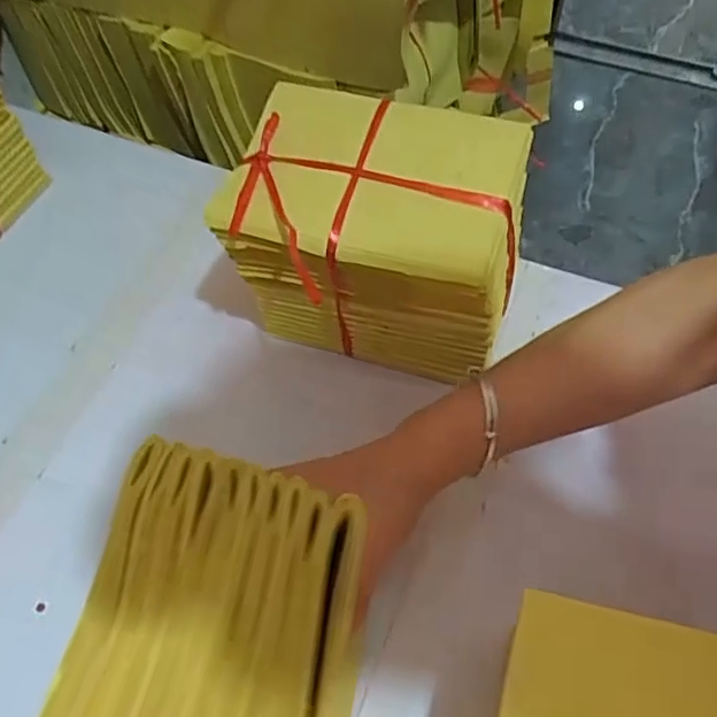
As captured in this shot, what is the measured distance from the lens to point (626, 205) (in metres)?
1.787

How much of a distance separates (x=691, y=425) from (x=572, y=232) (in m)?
1.447

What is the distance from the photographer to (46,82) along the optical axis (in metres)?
0.803

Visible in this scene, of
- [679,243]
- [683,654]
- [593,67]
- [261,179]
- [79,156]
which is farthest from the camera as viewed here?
[593,67]

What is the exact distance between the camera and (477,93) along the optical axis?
40.40 inches

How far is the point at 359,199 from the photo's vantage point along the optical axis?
0.357 m

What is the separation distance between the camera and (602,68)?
2249 mm

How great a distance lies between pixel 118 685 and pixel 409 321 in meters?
0.260

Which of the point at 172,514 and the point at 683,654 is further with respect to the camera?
the point at 683,654

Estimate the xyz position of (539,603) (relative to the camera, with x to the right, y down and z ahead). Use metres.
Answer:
(0.081, 0.110, 0.292)

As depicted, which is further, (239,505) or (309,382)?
(309,382)

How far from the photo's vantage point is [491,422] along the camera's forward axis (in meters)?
0.342

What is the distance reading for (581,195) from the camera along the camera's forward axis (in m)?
1.794

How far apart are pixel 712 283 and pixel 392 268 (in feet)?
0.516

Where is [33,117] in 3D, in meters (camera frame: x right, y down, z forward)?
(-0.299, -0.222, 0.601)

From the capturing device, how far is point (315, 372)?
1.524 ft

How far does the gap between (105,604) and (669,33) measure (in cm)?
284.0

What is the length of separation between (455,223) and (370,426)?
0.166 meters

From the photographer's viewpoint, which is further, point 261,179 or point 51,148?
point 51,148

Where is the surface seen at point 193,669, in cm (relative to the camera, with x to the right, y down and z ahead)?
(-5.2, 9.8, 20.6)

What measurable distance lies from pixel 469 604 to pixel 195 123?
1.828ft

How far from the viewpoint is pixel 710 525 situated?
0.411 m

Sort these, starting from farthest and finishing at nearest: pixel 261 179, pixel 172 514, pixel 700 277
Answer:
pixel 261 179 → pixel 700 277 → pixel 172 514
